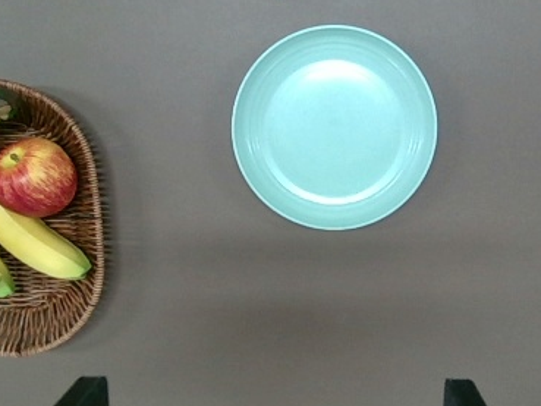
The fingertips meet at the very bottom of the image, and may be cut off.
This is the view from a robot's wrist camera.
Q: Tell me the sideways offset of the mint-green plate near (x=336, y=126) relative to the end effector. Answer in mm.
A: 32 right
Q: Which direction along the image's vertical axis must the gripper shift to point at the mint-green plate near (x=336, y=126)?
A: up
